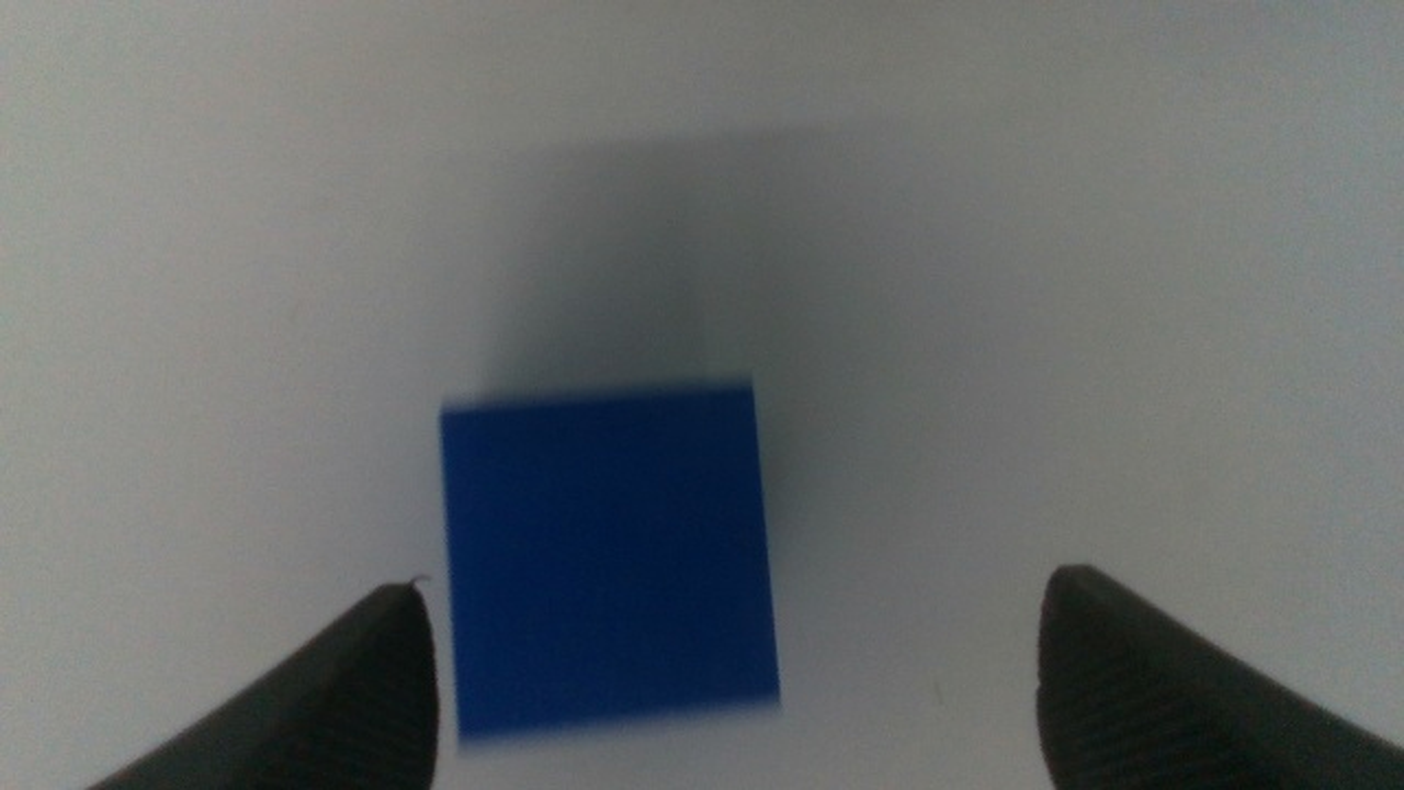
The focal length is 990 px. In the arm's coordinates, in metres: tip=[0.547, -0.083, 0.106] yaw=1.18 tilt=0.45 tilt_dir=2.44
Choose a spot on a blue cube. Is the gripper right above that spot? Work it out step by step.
Blue cube: pixel (610, 549)
Going straight down, the gripper lands at: (698, 590)
Offset right in the image ≈ -0.014 m
Offset up in the image ≈ 0.008 m
Image right, in the arm's axes = (cos(yaw), sin(yaw)) = (cos(1.18), sin(1.18)) = (0.381, 0.925)
Image up, in the arm's axes = (-sin(yaw), cos(yaw)) = (-0.925, 0.381)
Move = offset right * image right + offset up * image up = -0.014 * (0.381, 0.925) + 0.008 * (-0.925, 0.381) = (-0.013, -0.010) m
New position = tip + move = (0.547, -0.083) + (-0.013, -0.010) = (0.534, -0.093) m
Distance to move = sqrt((-0.013)^2 + (-0.010)^2) = 0.016 m
Lined up (within 0.02 m)? 0.016 < 0.02, so yes
